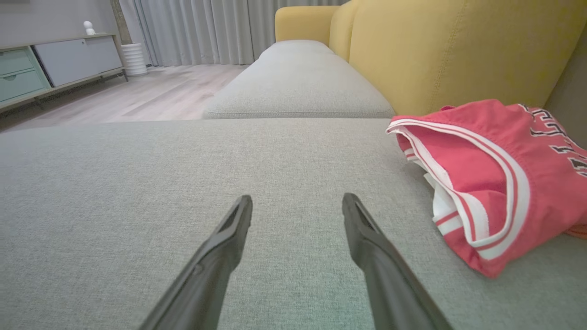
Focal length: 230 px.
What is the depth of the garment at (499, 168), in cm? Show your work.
Real size ≈ 14.4 cm
Edge pixels: (463, 105), (542, 242)
Size in the image = √((542 - 463)² + (242 - 105)²) = 158 px
Depth = focal length × real size / size in the image = 230 × 14.4 / 158 = 21.0 cm
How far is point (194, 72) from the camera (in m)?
2.927
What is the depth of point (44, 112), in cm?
176.2
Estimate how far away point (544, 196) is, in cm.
16.9
